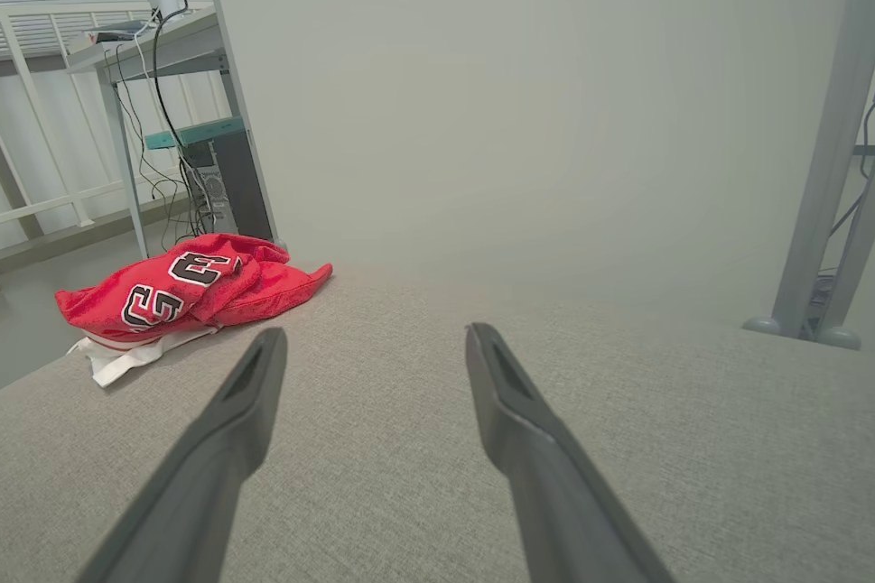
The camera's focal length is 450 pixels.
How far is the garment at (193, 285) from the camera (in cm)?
40.3
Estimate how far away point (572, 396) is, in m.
0.252
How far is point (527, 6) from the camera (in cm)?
56.0
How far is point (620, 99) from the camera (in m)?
0.538
